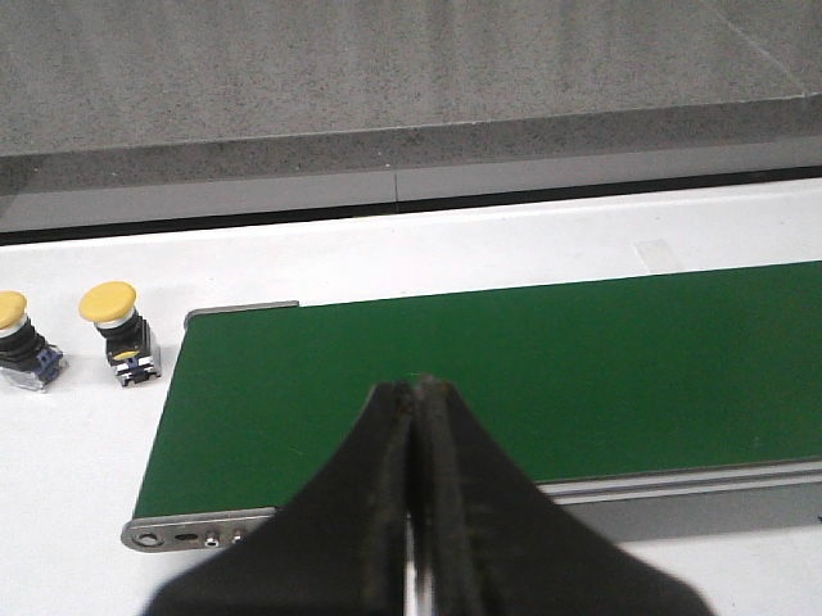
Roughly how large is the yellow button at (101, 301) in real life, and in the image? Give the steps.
Actual span: about 3.6 cm
Endpoints: (81, 301), (134, 301)
Apparent span = 134 - 81 = 53 px
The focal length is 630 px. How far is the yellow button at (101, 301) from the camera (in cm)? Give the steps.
Depth = focal length * actual span / apparent span = 630 * 3.6 / 53 = 42.8 cm
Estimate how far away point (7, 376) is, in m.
0.47
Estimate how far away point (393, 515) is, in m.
0.07
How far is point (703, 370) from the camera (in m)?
0.38
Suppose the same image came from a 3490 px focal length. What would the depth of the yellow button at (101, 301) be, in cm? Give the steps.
Depth = focal length * actual span / apparent span = 3490 * 3.6 / 53 = 237.1 cm
